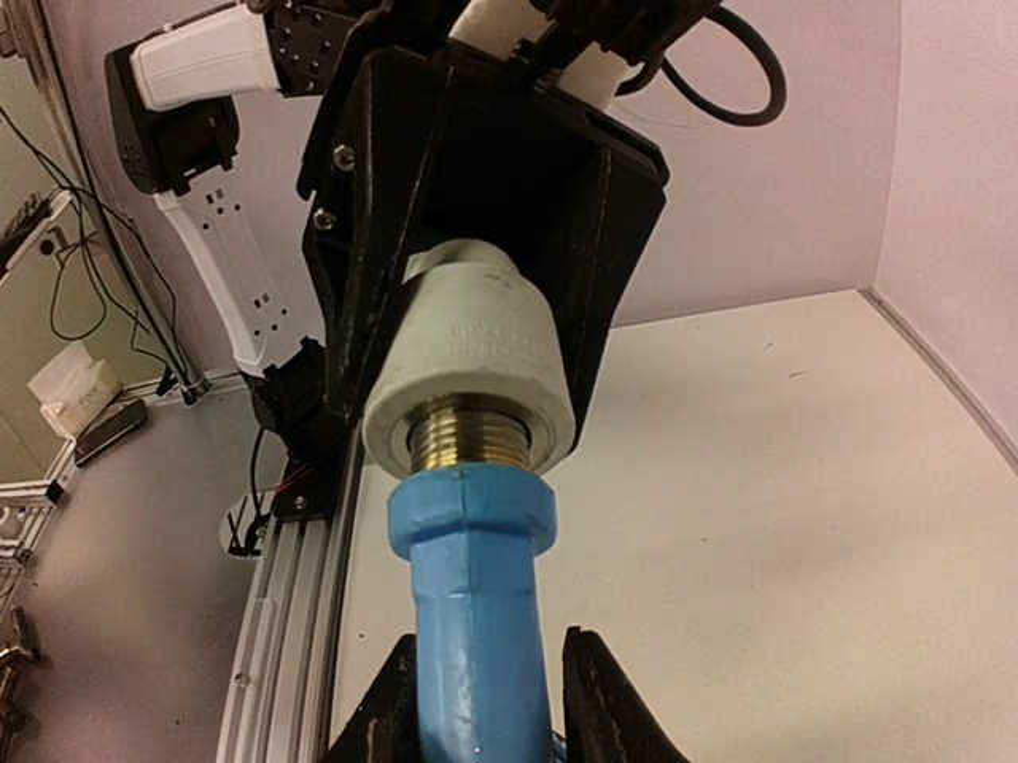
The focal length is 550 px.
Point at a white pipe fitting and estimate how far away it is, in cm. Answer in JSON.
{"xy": [474, 334], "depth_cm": 8.8}
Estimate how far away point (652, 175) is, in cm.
13.7
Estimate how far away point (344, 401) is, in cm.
10.0
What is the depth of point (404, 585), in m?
0.468
